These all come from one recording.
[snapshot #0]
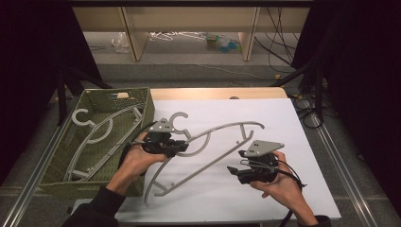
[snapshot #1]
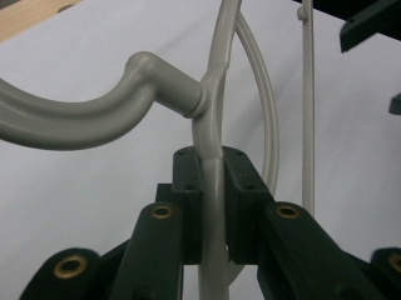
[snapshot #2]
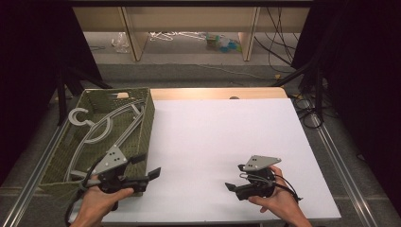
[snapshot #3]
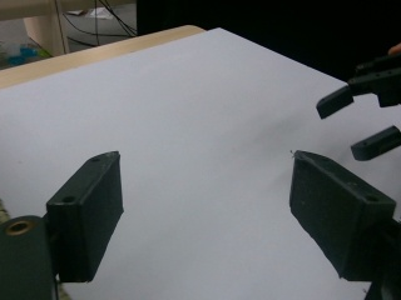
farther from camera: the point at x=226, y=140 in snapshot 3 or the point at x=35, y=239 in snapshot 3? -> The point at x=226, y=140 in snapshot 3 lies farther out.
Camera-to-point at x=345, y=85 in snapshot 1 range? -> 14.6 inches.
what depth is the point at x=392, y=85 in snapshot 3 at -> Maybe 11.5 inches.
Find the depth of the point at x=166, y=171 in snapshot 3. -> 12.6 inches, roughly.
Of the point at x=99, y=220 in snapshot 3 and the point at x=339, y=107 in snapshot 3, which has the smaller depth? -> That's the point at x=99, y=220 in snapshot 3.
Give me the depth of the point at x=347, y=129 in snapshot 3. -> Estimated at 18.0 inches.
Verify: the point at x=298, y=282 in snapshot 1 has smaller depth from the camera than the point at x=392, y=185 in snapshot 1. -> Yes
